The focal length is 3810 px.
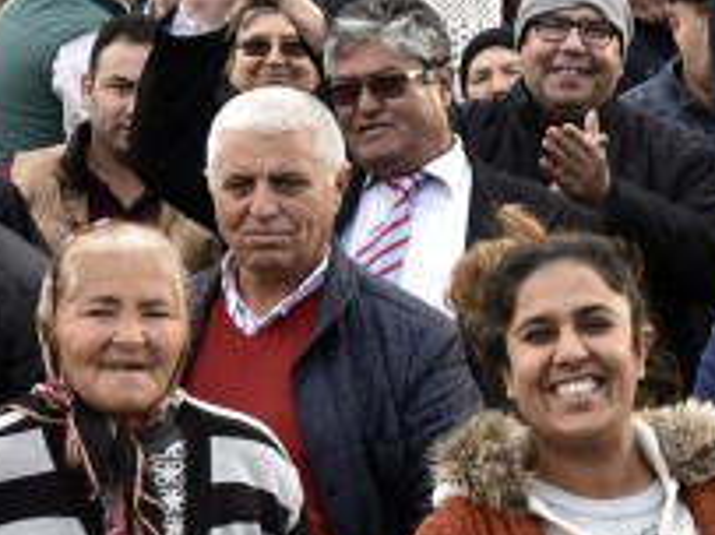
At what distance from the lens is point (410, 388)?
6232mm

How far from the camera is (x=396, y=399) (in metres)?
6.22

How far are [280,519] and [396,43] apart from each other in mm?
1931

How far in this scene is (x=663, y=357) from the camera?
23.9 feet

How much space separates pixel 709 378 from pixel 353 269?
0.63 meters

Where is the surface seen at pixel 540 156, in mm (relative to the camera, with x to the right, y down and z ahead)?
(384, -233, 7990)

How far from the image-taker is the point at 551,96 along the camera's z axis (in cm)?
812

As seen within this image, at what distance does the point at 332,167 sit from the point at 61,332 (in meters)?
1.05

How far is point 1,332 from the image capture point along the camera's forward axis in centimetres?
638

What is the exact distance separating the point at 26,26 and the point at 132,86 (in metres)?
1.65

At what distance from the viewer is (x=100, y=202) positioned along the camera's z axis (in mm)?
8040

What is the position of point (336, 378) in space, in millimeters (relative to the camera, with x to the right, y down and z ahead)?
(-34, 181, 6221)

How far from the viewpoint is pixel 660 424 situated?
541cm

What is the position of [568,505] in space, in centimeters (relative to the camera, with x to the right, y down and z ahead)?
(30, 33, 535)

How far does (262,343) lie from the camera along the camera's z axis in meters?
6.35

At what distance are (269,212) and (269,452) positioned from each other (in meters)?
0.88

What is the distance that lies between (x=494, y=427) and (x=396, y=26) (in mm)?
2086

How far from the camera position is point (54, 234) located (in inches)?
316
